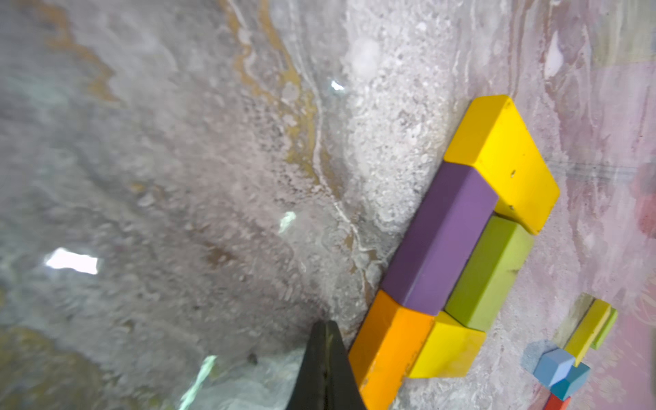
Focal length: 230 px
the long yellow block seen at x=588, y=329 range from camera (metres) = 0.308
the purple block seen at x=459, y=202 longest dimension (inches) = 2.3
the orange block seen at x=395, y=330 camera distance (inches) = 3.8
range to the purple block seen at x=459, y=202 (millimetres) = 93
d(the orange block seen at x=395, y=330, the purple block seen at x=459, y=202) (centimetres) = 5.7
